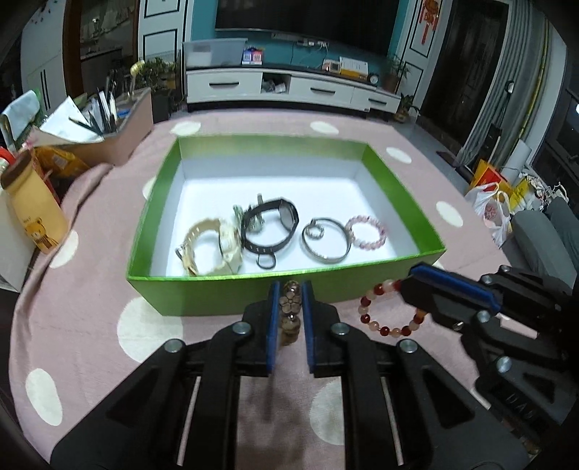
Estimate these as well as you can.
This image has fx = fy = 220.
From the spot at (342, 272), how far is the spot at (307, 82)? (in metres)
1.879m.
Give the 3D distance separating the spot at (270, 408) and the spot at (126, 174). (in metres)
0.383m.
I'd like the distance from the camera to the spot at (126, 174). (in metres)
0.292m.
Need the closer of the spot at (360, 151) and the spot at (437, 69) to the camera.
The spot at (360, 151).
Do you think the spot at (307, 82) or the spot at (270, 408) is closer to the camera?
The spot at (270, 408).
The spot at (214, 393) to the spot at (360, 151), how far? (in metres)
0.340m.
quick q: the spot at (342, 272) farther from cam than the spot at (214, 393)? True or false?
True.
